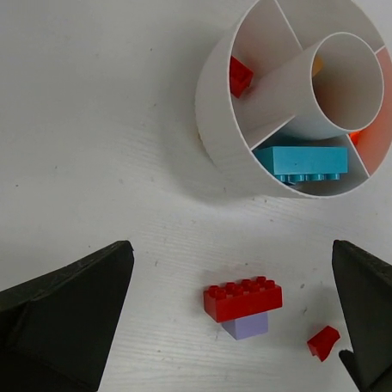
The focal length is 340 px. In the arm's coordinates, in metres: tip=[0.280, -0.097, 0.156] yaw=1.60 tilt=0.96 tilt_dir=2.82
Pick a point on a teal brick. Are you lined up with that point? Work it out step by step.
Teal brick: pixel (301, 162)
Spot straight below the gripper: (159, 229)
Offset right in the picture: about 0.078 m
Offset up in the picture: about 0.050 m
Picture right, in the arm's axes = (cos(yaw), sin(yaw)) = (cos(1.60), sin(1.60)) = (-0.029, 1.000)
Picture up, in the arm's axes = (-sin(yaw), cos(yaw)) = (-1.000, -0.029)
Move = offset right * picture right + offset up * picture up = 0.078 * (-0.029, 1.000) + 0.050 * (-1.000, -0.029) = (-0.052, 0.077) m
New position = tip + move = (0.280, -0.097) + (-0.052, 0.077) = (0.228, -0.020) m
Length of the move = sqrt((-0.052)^2 + 0.077^2) = 0.093 m
Lined up (within 0.02 m)? 0.093 >= 0.02, so no
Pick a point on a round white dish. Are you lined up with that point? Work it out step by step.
Round white dish: pixel (215, 129)
Spot straight below the gripper: (159, 229)
Offset right in the picture: about 0.025 m
Offset up in the picture: about 0.072 m
Picture right, in the arm's axes = (cos(yaw), sin(yaw)) = (cos(1.60), sin(1.60)) = (-0.029, 1.000)
Picture up, in the arm's axes = (-sin(yaw), cos(yaw)) = (-1.000, -0.029)
Move = offset right * picture right + offset up * picture up = 0.025 * (-0.029, 1.000) + 0.072 * (-1.000, -0.029) = (-0.073, 0.023) m
New position = tip + move = (0.280, -0.097) + (-0.073, 0.023) = (0.207, -0.074) m
Length of the move = sqrt((-0.073)^2 + 0.023^2) = 0.077 m
Lined up (within 0.02 m)? 0.077 >= 0.02, so no
